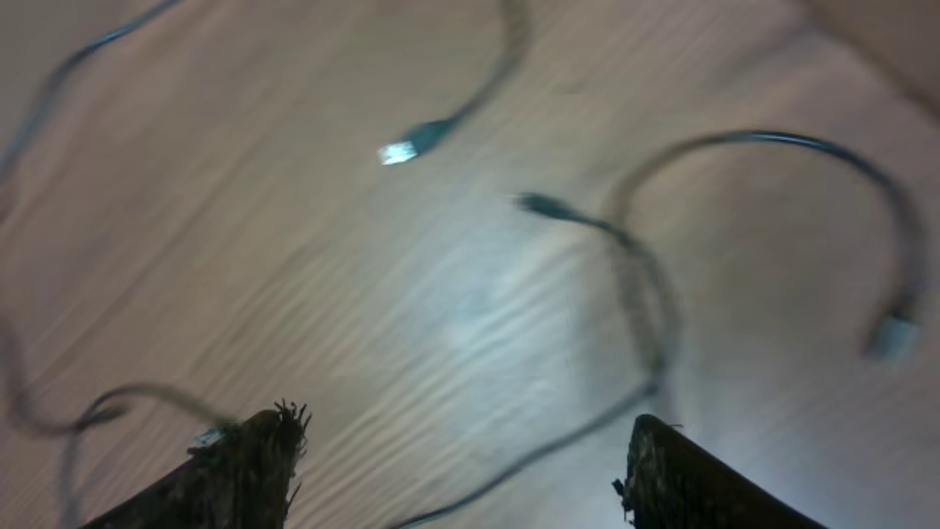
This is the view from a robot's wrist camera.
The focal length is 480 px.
[request] depth from camera for the small connector at <426, 134>
Report lengths in m. Round it. Answer in JSON.
[reply] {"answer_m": 0.32}
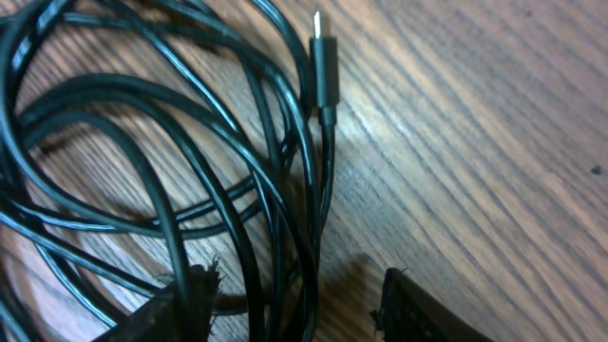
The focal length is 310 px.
[request] depth from camera for the smooth black connector at <324, 42>
Report lengths in m. Round it. Answer in JSON.
[reply] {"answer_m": 0.11}
